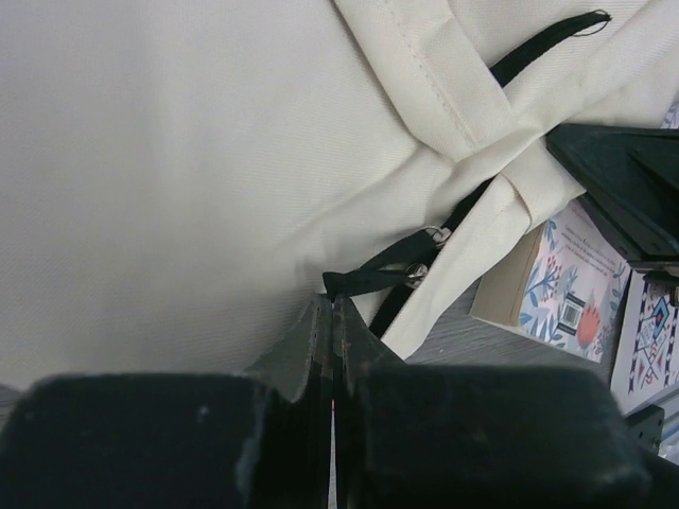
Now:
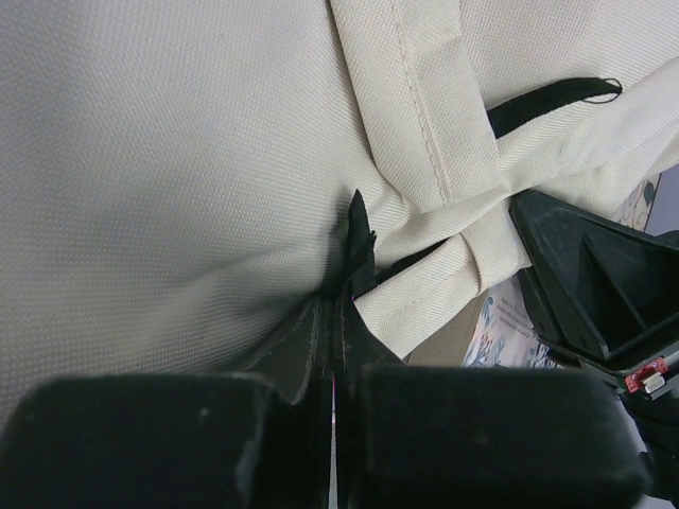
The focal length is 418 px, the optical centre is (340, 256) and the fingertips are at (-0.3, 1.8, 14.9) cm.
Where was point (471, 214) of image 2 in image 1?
[506, 155]
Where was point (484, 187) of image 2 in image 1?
[504, 130]
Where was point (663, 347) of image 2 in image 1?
out of view
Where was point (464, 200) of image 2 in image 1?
[490, 145]
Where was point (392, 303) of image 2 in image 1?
[455, 238]
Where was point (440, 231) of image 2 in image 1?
[481, 174]
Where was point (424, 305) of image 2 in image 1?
[483, 241]
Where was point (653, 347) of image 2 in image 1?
out of view
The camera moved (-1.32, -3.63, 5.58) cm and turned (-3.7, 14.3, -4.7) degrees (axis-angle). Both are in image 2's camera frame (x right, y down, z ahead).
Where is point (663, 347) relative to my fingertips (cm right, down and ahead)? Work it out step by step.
Same point in image 1: out of view, so can't triangulate
Depth by eye ≈ 17.3 cm
Right of the camera ≈ 13.6 cm
Down from the camera ≈ 3.8 cm
From the fingertips = (right, down, depth) - fingertips = (13.6, 3.8, 17.3) - (-0.3, 1.8, 14.9) = (13.9, 2.0, 2.4) cm
Would the fingertips close on that exact spot? no
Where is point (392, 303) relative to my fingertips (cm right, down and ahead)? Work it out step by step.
Same point in image 1: (455, 238)
Lens distortion: small
With the camera's turn undone = (455, 238) rotated by (3.7, -14.3, 4.7) degrees = (350, 217)
Disparity in y = 217 - 303 = -86 px
Pixels from centre = 217 - 256 = -39 px
Depth = (focal length × move down - pixels from centre × move ahead) / disparity = (418 × (-3.63) - (-39) × 5.58) / (-86) = (-1517.34 - (-217.62)) / (-86) = -1299.72 / (-86) = 15.1 cm
Right of the camera = (x - centre x) × depth / focal length = (392 - 340) × 15.1 / 418 = 1.9 cm
Down from the camera = (y - centre y) × depth / focal length = (303 - 256) × 15.1 / 418 = 1.7 cm
From the fingertips = (right, down, depth) - fingertips = (1.9, 1.7, 15.1) - (-0.3, 1.8, 14.9) = (2.2, -0.1, 0.2) cm
Would the fingertips close on that exact spot? maybe
